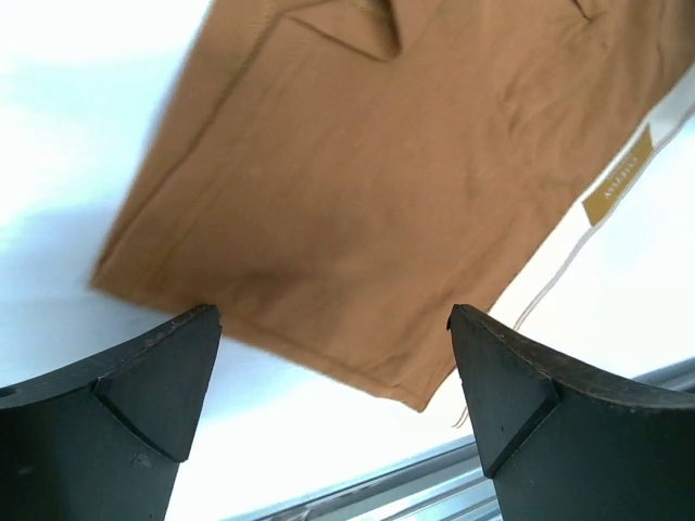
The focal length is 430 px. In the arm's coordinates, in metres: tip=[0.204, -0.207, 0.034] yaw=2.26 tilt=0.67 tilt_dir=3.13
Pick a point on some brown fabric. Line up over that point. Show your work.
Brown fabric: pixel (379, 185)
Going straight down, the gripper lands at: (306, 284)
Offset right in the picture ~ 0.032 m
Offset up in the picture ~ 0.037 m
Picture right, in the arm's axes = (cos(yaw), sin(yaw)) = (cos(2.26), sin(2.26)) = (-0.636, 0.772)
Picture up, in the arm's axes = (-sin(yaw), cos(yaw)) = (-0.772, -0.636)
Move = offset right * picture right + offset up * picture up = 0.032 * (-0.636, 0.772) + 0.037 * (-0.772, -0.636) = (-0.049, 0.001) m
Goal = tip + move = (0.204, -0.207) + (-0.049, 0.001) = (0.155, -0.206) m
Distance to move = sqrt((-0.049)**2 + 0.001**2) = 0.049 m
Lined up to begin with (within 0.02 m)? 0.049 >= 0.02, so no
